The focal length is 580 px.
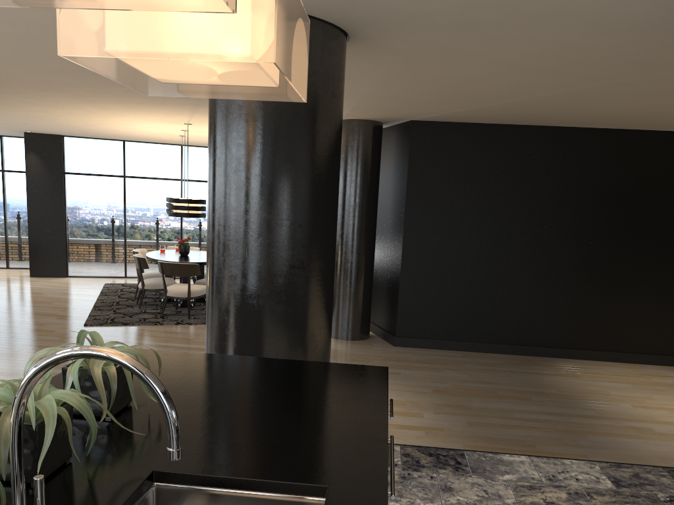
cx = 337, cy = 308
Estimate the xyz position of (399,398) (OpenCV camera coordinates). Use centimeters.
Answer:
(58, 82, 532)

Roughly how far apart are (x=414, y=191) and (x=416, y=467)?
4.27 meters

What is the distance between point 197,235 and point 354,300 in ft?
19.4

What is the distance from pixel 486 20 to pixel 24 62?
12.5 feet

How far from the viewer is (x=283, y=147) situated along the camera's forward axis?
327 centimetres

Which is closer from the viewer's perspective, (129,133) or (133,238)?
(129,133)

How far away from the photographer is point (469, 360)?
6.81m

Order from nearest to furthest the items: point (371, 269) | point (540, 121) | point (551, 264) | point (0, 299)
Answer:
point (540, 121)
point (551, 264)
point (371, 269)
point (0, 299)

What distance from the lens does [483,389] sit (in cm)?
571

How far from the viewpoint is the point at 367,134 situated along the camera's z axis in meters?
7.02

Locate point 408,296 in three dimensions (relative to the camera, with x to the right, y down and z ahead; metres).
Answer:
(0.88, -0.14, 7.17)

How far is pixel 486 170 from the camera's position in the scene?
6835 mm

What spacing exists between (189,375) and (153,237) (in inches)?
412

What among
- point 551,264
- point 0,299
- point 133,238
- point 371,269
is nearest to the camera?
point 551,264

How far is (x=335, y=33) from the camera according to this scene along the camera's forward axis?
11.1 ft

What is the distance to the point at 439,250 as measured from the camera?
7042mm

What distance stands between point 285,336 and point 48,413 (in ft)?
7.43

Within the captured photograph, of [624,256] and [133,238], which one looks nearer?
[624,256]

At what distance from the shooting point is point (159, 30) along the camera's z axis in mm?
1401

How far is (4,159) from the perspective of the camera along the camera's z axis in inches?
471

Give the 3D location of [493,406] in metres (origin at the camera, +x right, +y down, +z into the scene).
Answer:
(1.41, 0.88, 5.24)

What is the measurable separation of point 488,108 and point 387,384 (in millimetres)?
4525

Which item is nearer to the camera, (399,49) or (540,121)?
(399,49)
